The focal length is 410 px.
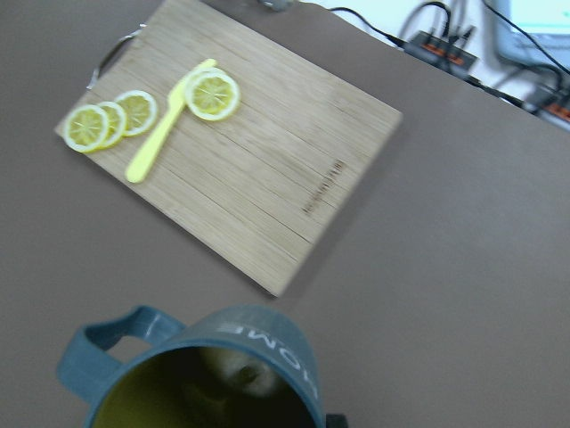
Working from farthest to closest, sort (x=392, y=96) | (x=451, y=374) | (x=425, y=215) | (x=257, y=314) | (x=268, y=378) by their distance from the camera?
(x=392, y=96) → (x=425, y=215) → (x=451, y=374) → (x=268, y=378) → (x=257, y=314)

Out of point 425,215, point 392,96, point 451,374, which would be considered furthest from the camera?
point 392,96

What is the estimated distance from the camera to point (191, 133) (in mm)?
464

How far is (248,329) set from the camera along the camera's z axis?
0.14 metres

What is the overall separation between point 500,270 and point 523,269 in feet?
0.07

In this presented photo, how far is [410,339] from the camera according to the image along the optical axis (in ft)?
1.31

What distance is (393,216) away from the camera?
0.43 metres

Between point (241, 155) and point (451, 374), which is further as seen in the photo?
point (241, 155)

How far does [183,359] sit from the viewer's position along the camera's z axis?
170 mm

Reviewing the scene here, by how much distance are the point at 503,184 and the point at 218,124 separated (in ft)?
1.02

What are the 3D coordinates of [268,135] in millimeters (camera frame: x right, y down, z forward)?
(-19, -86, 455)

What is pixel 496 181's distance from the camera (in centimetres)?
43.0

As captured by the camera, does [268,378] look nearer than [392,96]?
Yes

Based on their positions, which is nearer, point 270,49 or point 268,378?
point 268,378

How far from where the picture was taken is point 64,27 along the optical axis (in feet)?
1.79

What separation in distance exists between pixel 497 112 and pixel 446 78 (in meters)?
0.07

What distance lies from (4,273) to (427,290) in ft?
1.50

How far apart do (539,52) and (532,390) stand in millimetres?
414

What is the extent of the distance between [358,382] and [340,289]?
0.291 ft

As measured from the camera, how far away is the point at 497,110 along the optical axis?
45.0 cm

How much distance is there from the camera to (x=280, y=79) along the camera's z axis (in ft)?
1.54

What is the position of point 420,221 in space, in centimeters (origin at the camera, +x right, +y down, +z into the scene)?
(14.0, 0.9, 42.8)

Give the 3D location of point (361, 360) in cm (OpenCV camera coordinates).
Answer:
(7.3, 14.3, 39.8)
